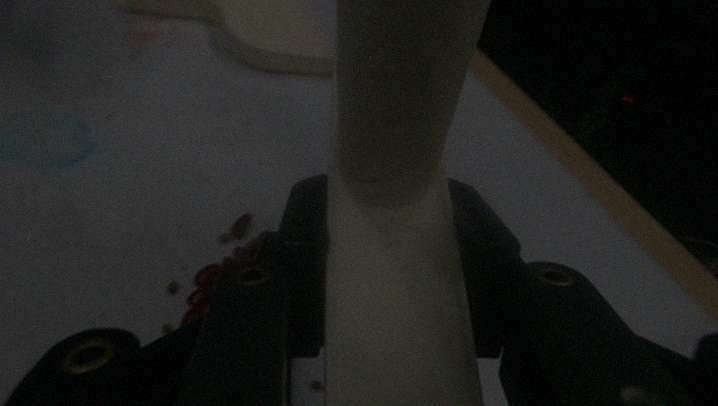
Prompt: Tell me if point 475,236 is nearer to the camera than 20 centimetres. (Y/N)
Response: Y

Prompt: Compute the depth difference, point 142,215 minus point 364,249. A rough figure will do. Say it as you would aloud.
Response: twelve centimetres

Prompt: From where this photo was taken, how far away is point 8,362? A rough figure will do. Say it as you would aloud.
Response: fifteen centimetres

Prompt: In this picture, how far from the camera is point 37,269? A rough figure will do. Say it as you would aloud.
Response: seventeen centimetres

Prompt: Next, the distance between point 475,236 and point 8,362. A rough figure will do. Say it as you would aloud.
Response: seventeen centimetres

